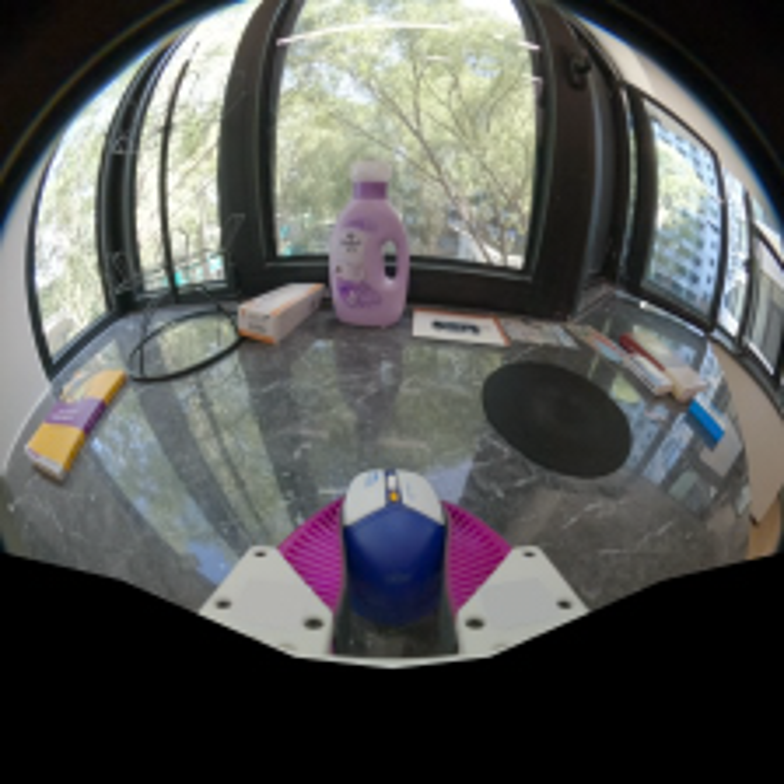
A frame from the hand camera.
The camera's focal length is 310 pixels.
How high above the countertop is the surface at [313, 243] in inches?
approximately 4.6 in
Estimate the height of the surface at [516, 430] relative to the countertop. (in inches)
approximately 0.0 in
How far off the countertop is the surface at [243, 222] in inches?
approximately 7.3 in
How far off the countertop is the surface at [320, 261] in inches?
approximately 3.3 in
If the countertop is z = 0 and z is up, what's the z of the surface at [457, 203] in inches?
approximately 8.4 in
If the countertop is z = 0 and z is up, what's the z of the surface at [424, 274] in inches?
approximately 2.7 in
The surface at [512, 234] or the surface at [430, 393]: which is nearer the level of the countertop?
the surface at [430, 393]
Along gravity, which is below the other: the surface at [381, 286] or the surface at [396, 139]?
the surface at [381, 286]
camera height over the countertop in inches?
approximately 8.4 in
